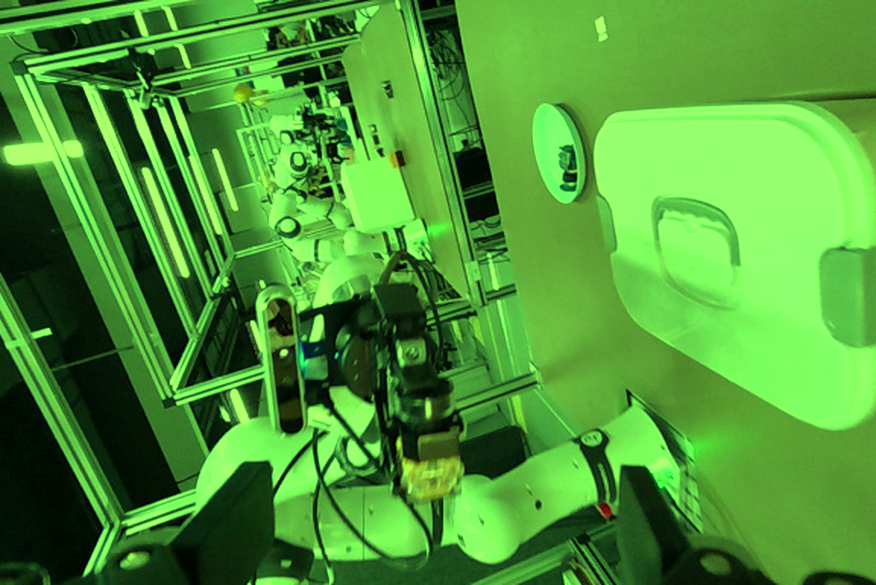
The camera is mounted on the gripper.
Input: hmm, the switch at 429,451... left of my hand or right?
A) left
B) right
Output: A
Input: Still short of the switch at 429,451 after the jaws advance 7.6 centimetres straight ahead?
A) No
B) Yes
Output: B
